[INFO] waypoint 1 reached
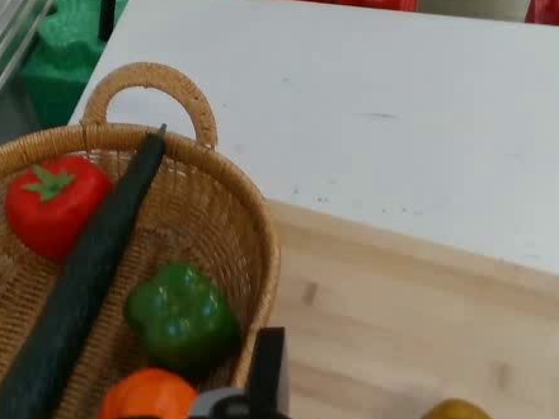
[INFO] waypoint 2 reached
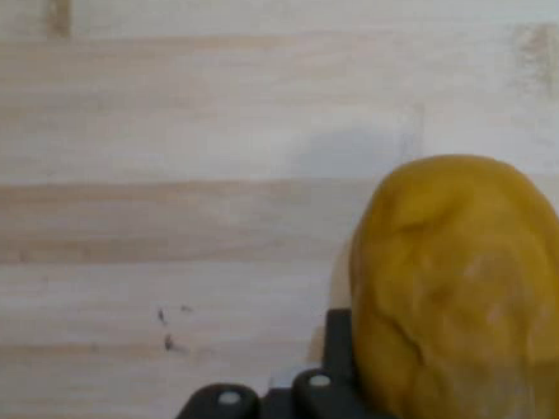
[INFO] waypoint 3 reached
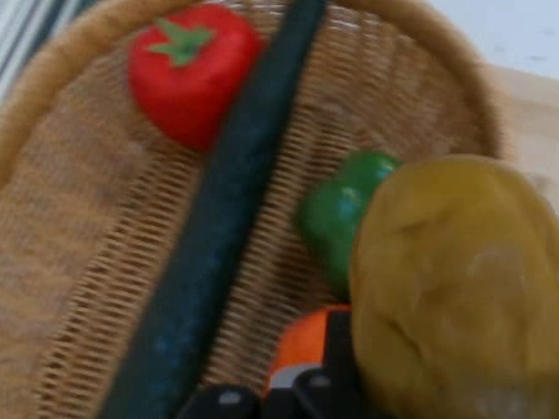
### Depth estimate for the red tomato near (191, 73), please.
39.8 centimetres

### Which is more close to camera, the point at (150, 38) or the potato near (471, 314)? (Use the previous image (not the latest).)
the potato near (471, 314)

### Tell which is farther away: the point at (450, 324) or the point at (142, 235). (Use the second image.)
the point at (142, 235)

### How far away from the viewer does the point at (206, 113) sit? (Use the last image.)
40.5 centimetres

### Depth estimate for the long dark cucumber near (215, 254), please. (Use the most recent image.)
37.2 centimetres

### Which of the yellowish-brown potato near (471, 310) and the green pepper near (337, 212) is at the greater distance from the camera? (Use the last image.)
the green pepper

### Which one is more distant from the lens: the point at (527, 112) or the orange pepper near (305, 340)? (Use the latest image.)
the point at (527, 112)

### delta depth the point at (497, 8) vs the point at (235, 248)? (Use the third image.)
11.5 centimetres

